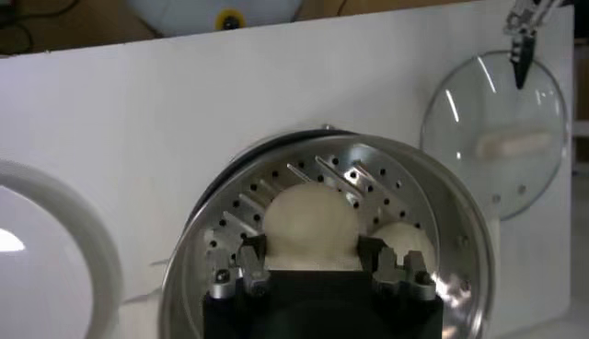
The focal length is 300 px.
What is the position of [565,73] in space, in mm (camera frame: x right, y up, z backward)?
(460, 167, -514)

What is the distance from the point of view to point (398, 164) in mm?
320

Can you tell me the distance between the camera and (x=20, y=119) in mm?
374

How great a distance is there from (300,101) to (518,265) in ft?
1.675

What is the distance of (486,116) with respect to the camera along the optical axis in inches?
19.59

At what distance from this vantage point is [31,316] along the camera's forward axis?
0.405 m

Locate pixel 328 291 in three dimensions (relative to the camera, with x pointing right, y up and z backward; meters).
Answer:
(0.015, -0.061, -0.151)

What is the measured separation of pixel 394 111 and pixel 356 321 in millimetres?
396

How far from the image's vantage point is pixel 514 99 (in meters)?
0.504

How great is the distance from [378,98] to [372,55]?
0.209ft

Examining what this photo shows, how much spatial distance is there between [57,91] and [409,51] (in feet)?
1.616

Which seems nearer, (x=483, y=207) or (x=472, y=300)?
(x=472, y=300)

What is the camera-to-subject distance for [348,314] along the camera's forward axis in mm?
130

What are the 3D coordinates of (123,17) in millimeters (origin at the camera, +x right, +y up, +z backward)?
(-547, 482, -938)

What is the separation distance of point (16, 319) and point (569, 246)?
92.1 centimetres

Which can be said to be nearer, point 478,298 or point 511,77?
point 478,298

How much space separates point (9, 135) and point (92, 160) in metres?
0.095

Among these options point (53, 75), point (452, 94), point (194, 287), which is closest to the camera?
point (194, 287)

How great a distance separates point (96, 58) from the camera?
38.2cm

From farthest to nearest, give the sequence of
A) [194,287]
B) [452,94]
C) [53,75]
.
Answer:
1. [452,94]
2. [53,75]
3. [194,287]

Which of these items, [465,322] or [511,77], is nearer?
[465,322]

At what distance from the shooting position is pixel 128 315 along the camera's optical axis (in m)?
0.245

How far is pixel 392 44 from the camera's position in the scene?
457 mm
